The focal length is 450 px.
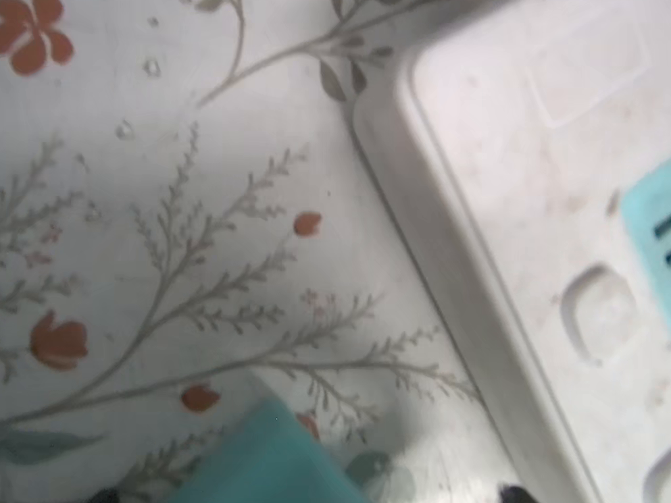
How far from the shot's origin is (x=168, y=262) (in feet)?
0.324

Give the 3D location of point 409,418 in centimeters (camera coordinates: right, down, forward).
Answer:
(1.8, 3.9, 11.6)

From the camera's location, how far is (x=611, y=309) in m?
0.094

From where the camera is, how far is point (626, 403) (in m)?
0.098

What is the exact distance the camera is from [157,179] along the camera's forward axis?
0.322 ft

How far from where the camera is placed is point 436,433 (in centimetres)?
11.8

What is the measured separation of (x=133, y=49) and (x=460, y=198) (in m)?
0.075

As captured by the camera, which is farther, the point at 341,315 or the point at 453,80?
the point at 341,315

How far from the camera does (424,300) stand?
0.118 metres

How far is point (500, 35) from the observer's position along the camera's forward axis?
8.9cm

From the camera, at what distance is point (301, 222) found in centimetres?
10.8

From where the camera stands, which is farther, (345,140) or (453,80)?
(345,140)

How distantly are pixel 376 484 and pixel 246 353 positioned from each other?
45 millimetres

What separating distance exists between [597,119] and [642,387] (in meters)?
0.053

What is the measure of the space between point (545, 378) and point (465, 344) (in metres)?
0.021

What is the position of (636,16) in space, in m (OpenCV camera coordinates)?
(0.062, -0.046, 0.099)

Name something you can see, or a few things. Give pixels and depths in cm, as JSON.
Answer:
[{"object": "white power strip", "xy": [644, 271], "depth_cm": 9.9}]
